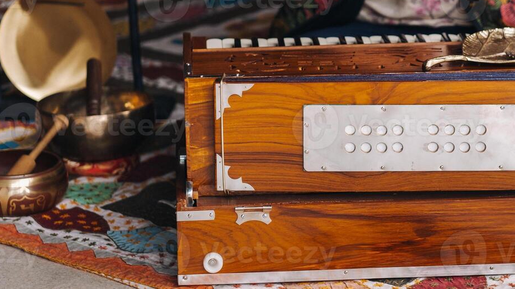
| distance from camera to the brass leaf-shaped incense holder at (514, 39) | 175 cm |
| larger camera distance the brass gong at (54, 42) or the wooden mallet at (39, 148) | the brass gong |
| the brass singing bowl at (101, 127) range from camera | 196 cm |
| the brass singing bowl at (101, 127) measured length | 15 cm |
